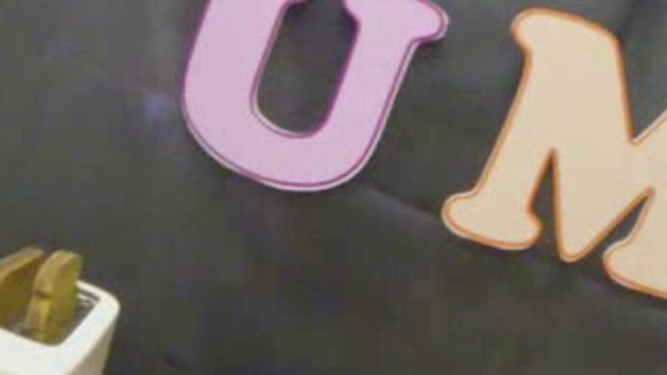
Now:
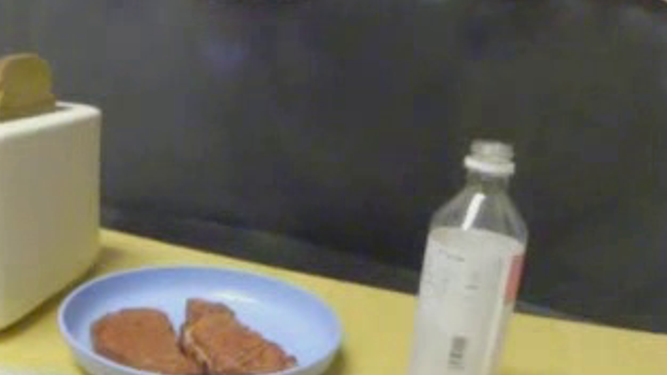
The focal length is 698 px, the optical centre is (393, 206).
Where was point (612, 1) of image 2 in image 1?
[574, 271]
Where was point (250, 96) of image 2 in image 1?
[236, 278]
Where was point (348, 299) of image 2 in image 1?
out of view
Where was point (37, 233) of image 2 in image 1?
out of view
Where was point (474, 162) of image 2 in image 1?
out of view
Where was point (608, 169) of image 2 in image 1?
out of view
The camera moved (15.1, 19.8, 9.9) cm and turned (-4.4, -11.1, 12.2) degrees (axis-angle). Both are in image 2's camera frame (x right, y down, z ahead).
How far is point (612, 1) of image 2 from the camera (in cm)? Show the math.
In image 1: (574, 271)
Lens distortion: too large to triangulate
Depth ≈ 64.8 cm
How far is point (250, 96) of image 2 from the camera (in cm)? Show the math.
In image 1: (236, 278)
Lens distortion: too large to triangulate
Depth ≈ 76.6 cm
